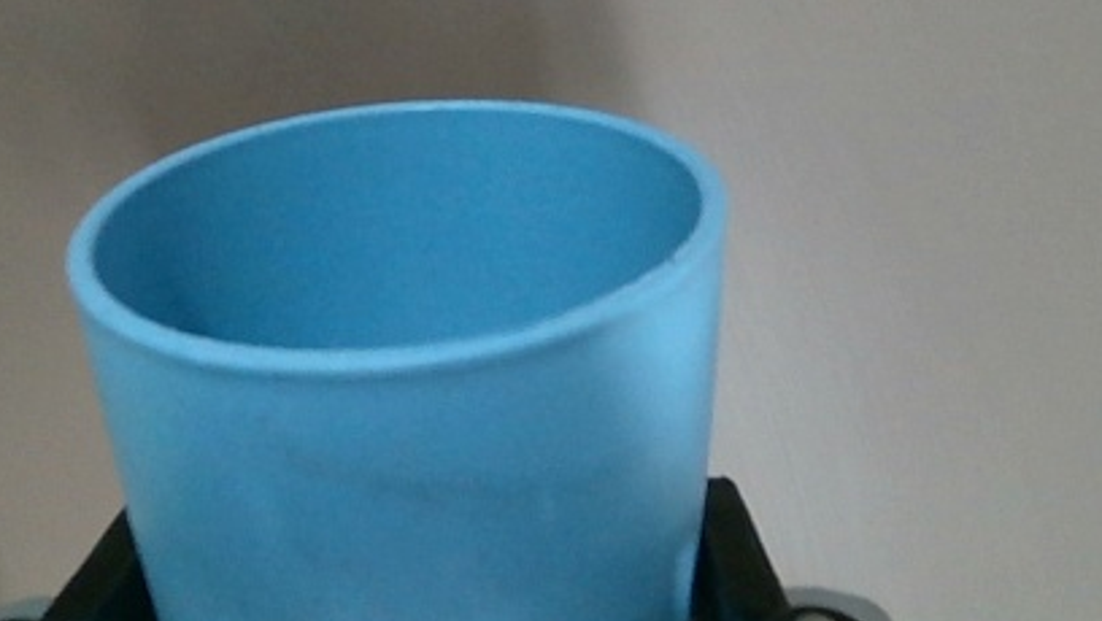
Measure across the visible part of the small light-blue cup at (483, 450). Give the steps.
Real size ≈ 7.0 cm
Edge pixels: (114, 450), (706, 450)
Size in pixels = 706 − 114 = 592 px
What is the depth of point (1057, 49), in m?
0.23
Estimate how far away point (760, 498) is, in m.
0.24
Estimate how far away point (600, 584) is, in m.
0.12
